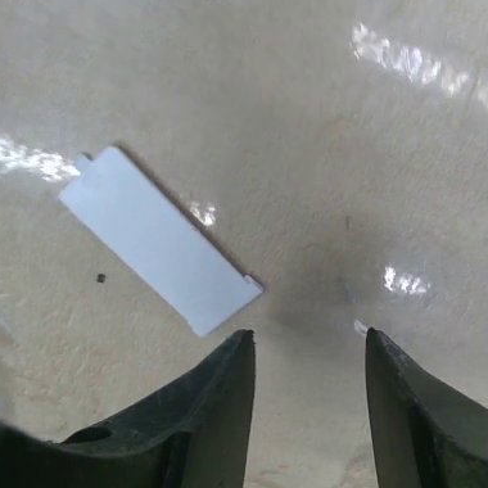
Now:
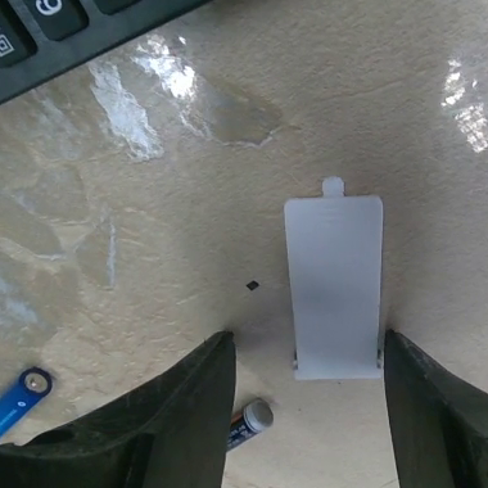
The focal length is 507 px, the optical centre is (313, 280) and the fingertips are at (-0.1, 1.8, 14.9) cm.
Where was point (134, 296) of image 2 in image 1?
[36, 340]
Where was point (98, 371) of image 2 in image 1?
[65, 423]
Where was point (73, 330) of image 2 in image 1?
[22, 395]
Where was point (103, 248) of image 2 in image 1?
out of view
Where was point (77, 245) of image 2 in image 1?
out of view
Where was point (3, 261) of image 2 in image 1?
out of view
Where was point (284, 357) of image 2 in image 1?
[176, 326]
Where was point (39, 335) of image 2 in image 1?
[5, 414]
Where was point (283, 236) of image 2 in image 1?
[86, 225]
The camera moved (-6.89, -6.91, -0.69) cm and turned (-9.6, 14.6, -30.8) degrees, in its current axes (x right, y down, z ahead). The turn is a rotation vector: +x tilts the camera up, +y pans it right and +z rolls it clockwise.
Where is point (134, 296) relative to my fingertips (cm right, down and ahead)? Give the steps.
Match in image 1: (36, 340)
Lens distortion: small
Corrected for the turn = (36, 340) rotated by (9.6, -14.6, 30.8) degrees = (-131, 38)
Disparity in x = -131 - 134 = -265 px
Pixels from centre = -131 - 313 = -444 px
Depth = (focal length * move right - pixels from centre * move ahead) / disparity = (507 * (-6.89) - (-444) * (-0.69)) / (-265) = (-3493.23 - 306.36) / (-265) = -3799.59 / (-265) = 14.3 cm
Right of the camera = (x - centre x) * depth / focal length = (134 - 313) * 14.3 / 507 = -5.0 cm
Down from the camera = (y - centre y) * depth / focal length = (296 - 280) * 14.3 / 507 = 0.5 cm
From the fingertips = (right, down, depth) - fingertips = (-5.0, 0.5, 14.3) - (-0.1, 1.8, 14.9) = (-4.9, -1.3, -0.6) cm
Between the fingers? maybe
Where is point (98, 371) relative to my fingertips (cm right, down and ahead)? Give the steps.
Match in image 1: (65, 423)
Lens distortion: small
Corrected for the turn = (65, 423) rotated by (9.6, -14.6, 30.8) degrees = (-138, 147)
Disparity in x = -138 - 98 = -236 px
Pixels from centre = -138 - 313 = -451 px
Depth = (focal length * move right - pixels from centre * move ahead) / disparity = (507 * (-6.89) - (-451) * (-0.69)) / (-236) = (-3493.23 - 311.19) / (-236) = -3804.42 / (-236) = 16.1 cm
Right of the camera = (x - centre x) * depth / focal length = (98 - 313) * 16.1 / 507 = -6.8 cm
Down from the camera = (y - centre y) * depth / focal length = (371 - 280) * 16.1 / 507 = 2.9 cm
From the fingertips = (right, down, depth) - fingertips = (-6.8, 2.9, 16.1) - (-0.1, 1.8, 14.9) = (-6.7, 1.1, 1.2) cm
Between the fingers? no
